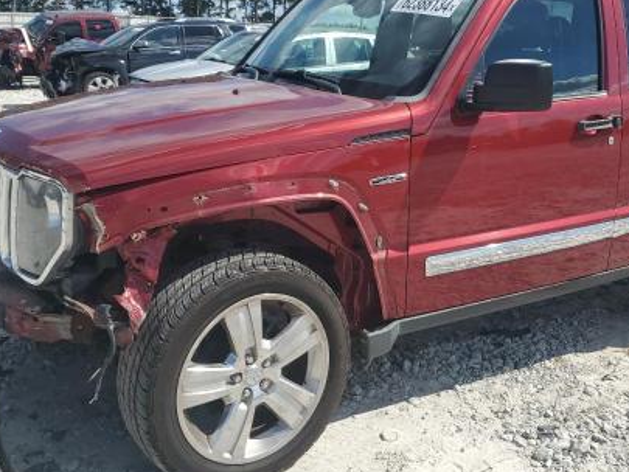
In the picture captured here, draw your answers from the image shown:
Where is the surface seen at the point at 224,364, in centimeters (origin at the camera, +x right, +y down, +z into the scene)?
(-34, 49, 316)

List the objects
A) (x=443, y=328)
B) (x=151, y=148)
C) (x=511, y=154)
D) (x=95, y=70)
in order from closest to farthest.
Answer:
1. (x=151, y=148)
2. (x=511, y=154)
3. (x=443, y=328)
4. (x=95, y=70)

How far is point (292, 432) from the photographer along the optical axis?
132 inches

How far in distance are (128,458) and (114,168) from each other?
1359mm

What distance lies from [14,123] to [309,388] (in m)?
1.64

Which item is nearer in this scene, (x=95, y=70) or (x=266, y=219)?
(x=266, y=219)

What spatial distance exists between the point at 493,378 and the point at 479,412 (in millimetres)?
373

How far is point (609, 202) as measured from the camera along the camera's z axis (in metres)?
4.03

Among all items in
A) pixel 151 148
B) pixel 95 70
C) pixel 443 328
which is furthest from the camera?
pixel 95 70

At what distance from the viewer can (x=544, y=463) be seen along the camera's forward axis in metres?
3.43

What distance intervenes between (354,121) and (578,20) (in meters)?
1.42

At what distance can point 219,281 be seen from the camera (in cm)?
300

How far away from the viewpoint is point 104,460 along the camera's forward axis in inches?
137

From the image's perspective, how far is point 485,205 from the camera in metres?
3.62

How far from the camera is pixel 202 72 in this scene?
1084 centimetres

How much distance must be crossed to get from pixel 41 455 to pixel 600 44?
316cm

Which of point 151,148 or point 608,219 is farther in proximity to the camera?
point 608,219

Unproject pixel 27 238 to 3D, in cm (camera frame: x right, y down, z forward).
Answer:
(-104, 1, 301)

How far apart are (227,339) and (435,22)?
169 cm

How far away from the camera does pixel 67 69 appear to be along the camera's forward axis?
52.3ft

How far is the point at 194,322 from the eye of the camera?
9.73ft

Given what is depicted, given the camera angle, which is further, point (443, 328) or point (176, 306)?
point (443, 328)

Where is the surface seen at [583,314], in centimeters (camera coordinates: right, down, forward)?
(167, 49, 504)
